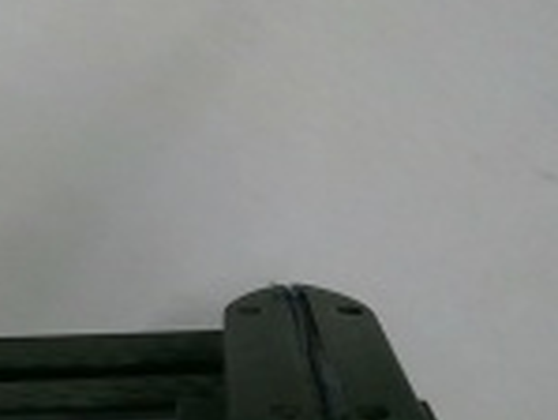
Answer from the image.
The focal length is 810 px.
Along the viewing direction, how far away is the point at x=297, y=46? 157 millimeters
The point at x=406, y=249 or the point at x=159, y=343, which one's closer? the point at x=159, y=343
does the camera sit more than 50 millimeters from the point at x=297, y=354 yes
